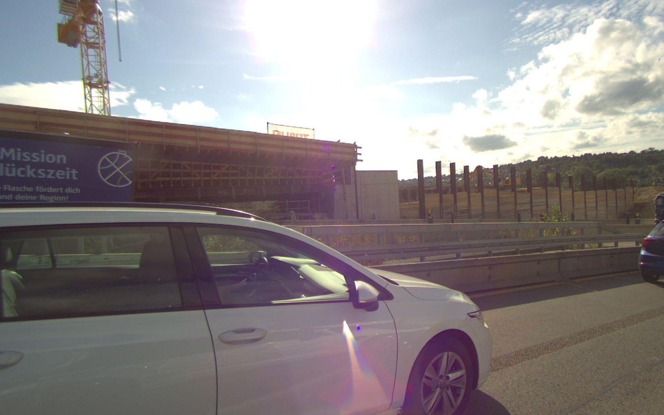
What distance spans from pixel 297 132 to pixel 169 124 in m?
8.07

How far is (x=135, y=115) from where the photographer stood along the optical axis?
64.9 ft

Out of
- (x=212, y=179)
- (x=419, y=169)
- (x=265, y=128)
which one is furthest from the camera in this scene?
(x=419, y=169)

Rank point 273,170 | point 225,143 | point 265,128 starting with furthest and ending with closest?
point 273,170, point 265,128, point 225,143

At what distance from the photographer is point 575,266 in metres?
8.31

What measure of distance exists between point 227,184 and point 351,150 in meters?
9.19

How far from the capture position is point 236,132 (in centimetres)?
2265

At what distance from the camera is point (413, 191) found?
128 ft

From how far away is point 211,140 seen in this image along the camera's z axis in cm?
2190

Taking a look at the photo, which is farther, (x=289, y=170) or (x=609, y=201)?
(x=609, y=201)

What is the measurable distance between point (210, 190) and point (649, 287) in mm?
22344

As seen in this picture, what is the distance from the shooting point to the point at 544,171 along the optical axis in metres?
41.9

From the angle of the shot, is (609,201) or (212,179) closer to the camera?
(212,179)

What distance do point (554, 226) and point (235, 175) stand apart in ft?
62.2

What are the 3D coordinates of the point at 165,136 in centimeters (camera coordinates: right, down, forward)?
(-929, -381, 2056)

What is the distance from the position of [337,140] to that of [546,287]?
21129 millimetres

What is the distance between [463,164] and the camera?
3468 cm

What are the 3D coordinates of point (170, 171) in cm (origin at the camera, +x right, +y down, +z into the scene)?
(-1103, -237, 2513)

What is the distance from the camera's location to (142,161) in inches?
584

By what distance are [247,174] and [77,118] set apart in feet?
32.8

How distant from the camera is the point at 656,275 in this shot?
26.9 ft

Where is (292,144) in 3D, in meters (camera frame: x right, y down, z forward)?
(-2.65, -4.11, 24.65)

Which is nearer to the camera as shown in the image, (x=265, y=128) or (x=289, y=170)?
(x=265, y=128)
